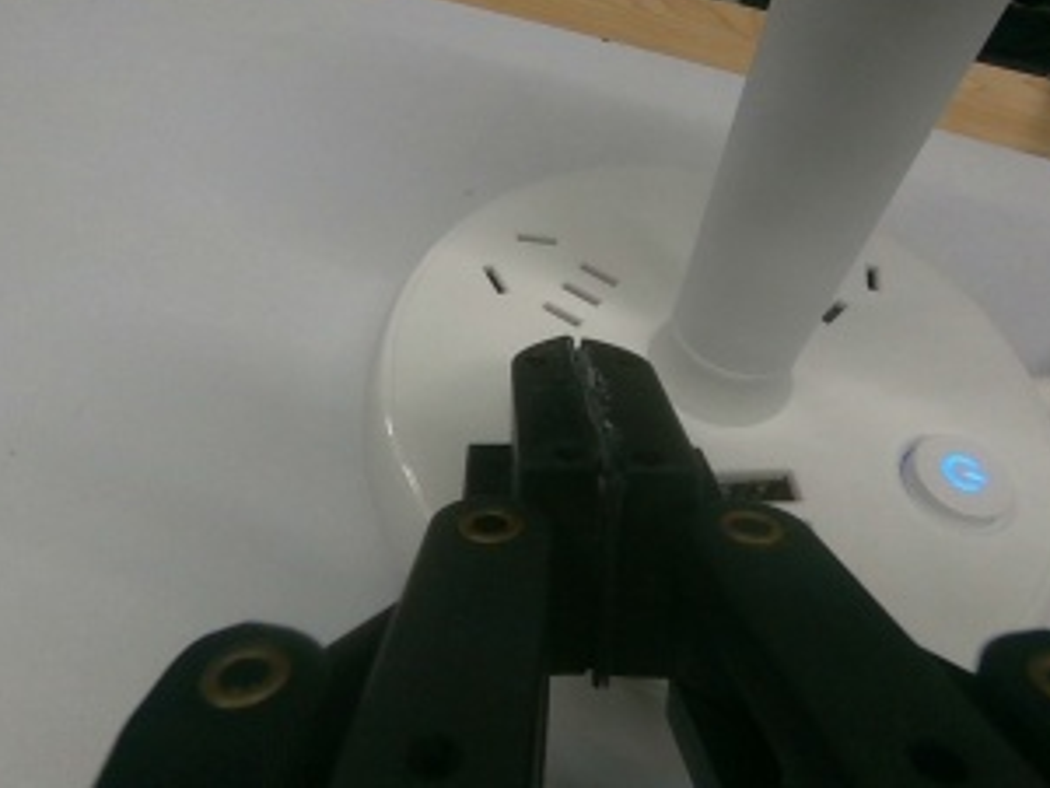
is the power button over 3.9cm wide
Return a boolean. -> false
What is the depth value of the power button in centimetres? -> 11.5cm
